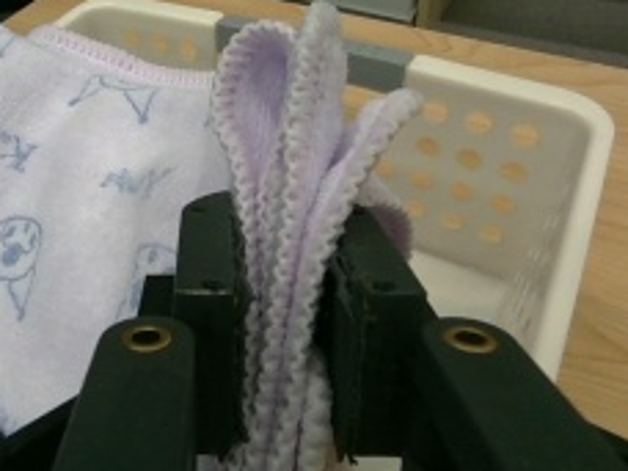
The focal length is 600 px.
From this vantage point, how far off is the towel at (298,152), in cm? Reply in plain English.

From where the picture was taken, the towel at (298,152) is about 9.4 centimetres away.

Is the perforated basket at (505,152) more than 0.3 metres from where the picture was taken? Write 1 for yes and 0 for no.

0

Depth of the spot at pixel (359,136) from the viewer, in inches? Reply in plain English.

In this image, the depth of the spot at pixel (359,136) is roughly 4.0 inches.

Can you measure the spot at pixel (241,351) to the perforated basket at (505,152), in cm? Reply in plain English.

distance from the spot at pixel (241,351) to the perforated basket at (505,152) is roughly 15.6 centimetres

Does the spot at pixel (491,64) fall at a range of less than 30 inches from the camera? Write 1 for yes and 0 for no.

1

